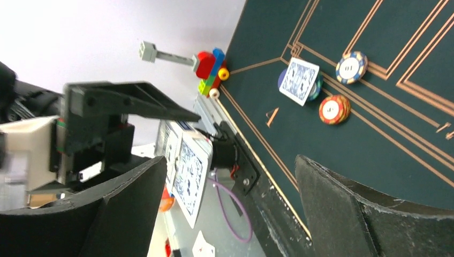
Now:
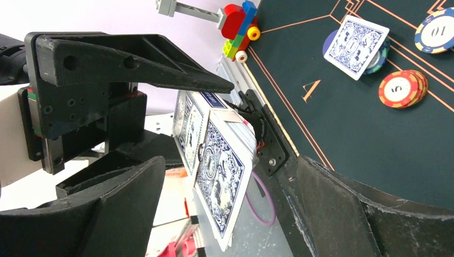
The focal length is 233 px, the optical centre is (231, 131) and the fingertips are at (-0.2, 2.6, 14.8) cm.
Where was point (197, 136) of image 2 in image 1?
[174, 152]
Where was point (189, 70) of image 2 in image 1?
[168, 106]
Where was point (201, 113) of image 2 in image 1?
[176, 135]
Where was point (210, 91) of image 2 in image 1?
[183, 120]
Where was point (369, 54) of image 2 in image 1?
[309, 86]
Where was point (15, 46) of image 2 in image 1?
[38, 91]
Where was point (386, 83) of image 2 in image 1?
[323, 106]
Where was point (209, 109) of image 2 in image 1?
[181, 132]
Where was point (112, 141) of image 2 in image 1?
[107, 161]
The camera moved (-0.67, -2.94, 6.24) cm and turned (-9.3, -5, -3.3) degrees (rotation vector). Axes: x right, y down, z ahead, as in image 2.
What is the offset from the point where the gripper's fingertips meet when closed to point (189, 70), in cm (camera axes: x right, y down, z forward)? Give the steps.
Same point in image 1: (168, 106)
Lens distortion: small
With the camera's turn undone = (168, 106) rotated by (9.3, 5, 3.3) degrees = (190, 64)
Shift in y = 64 − 70 = -6 px, too small to triangulate
Depth by eye ≈ 18.3 cm
Right of the camera = (x − centre x) × depth / focal length = (189 − 231) × 18.3 / 233 = -3.3 cm
Down from the camera = (y − centre y) × depth / focal length = (70 − 131) × 18.3 / 233 = -4.8 cm
Offset = (right, down, depth) − fingertips = (-3.3, -4.8, 18.3) − (-0.2, 2.6, 14.8) = (-3.1, -7.4, 3.5) cm
If I closed now, would that point be between the fingertips? no
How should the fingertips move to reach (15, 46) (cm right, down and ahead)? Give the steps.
Same point in image 1: (38, 91)
Lens distortion: small
With the camera's turn undone = (38, 91) rotated by (9.3, 5, 3.3) degrees = (66, 44)
Shift in x = 66 − 15 = 51 px
Pixels from centre = 66 − 231 = -165 px
Depth = (focal length × move right − pixels from centre × move ahead) / shift = (233 × (-0.67) − (-165) × 6.24) / 51 = (-156.11 − (-1029.6)) / 51 = 873.49 / 51 = 17.1 cm
Right of the camera ≈ -16.0 cm
Down from the camera ≈ -6.3 cm
Offset = (right, down, depth) − fingertips = (-16.0, -6.3, 17.1) − (-0.2, 2.6, 14.8) = (-15.8, -8.9, 2.3) cm
If I closed now, would that point be between the fingertips? no
